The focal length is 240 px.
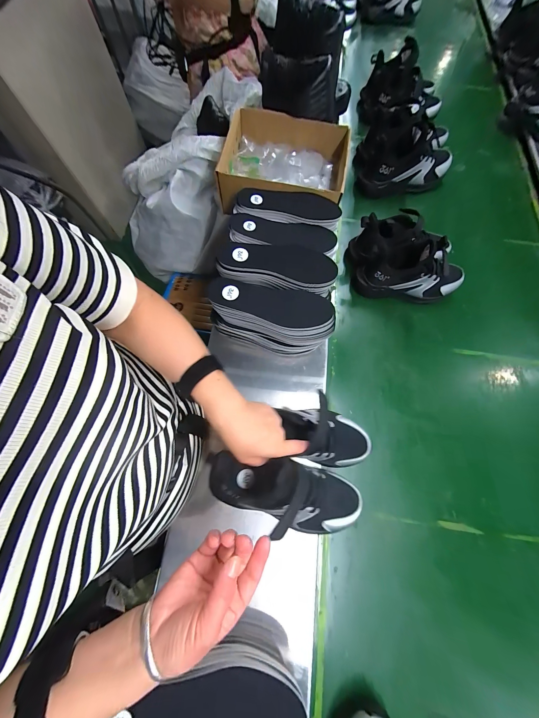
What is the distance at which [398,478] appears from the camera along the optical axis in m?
0.447

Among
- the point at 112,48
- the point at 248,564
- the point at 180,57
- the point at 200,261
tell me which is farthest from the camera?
the point at 112,48

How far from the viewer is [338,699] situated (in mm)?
339

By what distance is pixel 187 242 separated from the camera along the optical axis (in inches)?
30.14

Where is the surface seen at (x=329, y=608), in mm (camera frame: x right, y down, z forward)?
(92, 383, 373)

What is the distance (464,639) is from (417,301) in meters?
0.585

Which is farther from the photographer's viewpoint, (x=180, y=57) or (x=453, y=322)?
(x=180, y=57)

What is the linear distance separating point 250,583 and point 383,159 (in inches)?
35.11

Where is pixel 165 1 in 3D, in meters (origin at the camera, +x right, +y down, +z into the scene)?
(-0.298, -1.022, 0.696)

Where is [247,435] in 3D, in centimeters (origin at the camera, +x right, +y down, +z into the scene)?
(-2.6, 9.0, 28.9)

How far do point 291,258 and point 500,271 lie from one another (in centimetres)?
55.6

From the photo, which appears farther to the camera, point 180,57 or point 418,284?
point 180,57

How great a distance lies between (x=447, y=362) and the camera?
50.4 cm

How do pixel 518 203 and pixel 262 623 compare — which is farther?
pixel 518 203

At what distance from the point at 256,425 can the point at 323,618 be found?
1.094 ft

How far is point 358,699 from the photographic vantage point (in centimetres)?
33.5

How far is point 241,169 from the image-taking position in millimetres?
561

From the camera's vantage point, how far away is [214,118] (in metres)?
0.710

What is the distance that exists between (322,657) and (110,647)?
324mm

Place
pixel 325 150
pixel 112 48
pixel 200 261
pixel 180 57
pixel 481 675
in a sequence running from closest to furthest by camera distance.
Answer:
pixel 481 675 < pixel 325 150 < pixel 200 261 < pixel 180 57 < pixel 112 48

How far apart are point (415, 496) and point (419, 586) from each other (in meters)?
0.129

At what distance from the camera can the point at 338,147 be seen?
600 mm

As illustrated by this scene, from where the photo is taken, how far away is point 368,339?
1.725 feet
